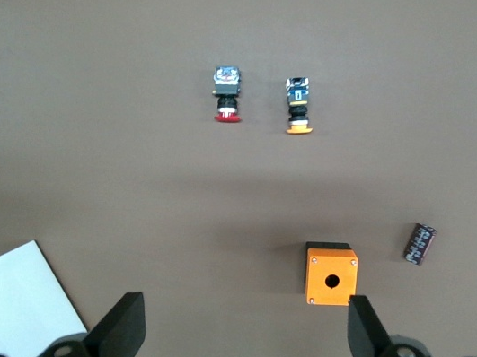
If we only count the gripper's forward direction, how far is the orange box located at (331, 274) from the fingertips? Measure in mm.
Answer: 343 millimeters
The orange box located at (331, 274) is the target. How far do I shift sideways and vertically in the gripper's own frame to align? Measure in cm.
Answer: right by 10.3 centimeters, down by 12.7 centimeters
